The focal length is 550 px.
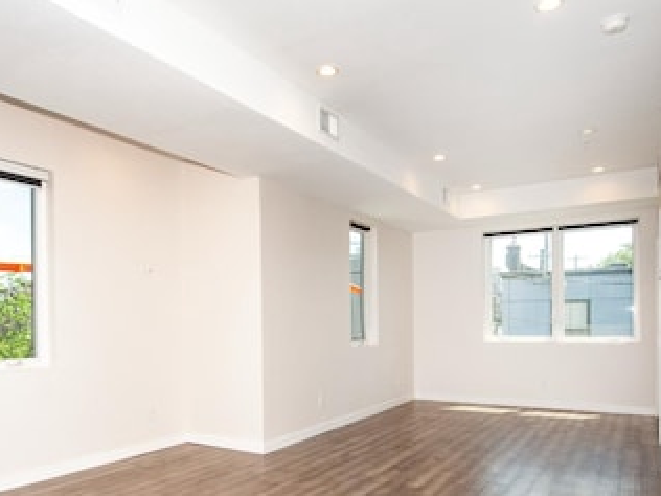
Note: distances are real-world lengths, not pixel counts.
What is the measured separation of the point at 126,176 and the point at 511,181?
15.9 feet

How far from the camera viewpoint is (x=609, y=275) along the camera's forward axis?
8042 millimetres

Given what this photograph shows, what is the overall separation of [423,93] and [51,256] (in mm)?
3333

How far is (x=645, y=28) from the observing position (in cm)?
382

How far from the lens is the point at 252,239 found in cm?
546

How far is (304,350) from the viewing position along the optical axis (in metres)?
6.02

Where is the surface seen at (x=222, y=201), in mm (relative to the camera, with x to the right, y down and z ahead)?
(-1131, -446, 5686)

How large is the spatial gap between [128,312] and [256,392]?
147cm

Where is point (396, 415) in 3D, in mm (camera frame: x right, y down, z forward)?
(867, 2290, 7340)

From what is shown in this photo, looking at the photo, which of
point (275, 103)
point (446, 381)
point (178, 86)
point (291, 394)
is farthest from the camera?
point (446, 381)

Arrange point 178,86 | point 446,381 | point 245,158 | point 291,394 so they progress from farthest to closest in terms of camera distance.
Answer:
1. point 446,381
2. point 291,394
3. point 245,158
4. point 178,86

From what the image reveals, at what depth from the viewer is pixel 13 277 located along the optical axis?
4.32m

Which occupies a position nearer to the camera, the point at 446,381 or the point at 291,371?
the point at 291,371

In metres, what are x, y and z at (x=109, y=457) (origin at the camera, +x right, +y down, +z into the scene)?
(-2.05, 1.93, 4.71)

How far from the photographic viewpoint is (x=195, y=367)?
569 cm

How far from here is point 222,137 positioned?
167 inches

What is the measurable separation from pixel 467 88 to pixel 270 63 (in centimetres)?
160

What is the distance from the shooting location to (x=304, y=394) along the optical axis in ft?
19.4

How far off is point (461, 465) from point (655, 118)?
3.51 metres

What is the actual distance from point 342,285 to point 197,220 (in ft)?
6.64

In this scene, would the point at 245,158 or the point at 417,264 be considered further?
the point at 417,264

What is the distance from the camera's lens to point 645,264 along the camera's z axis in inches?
304
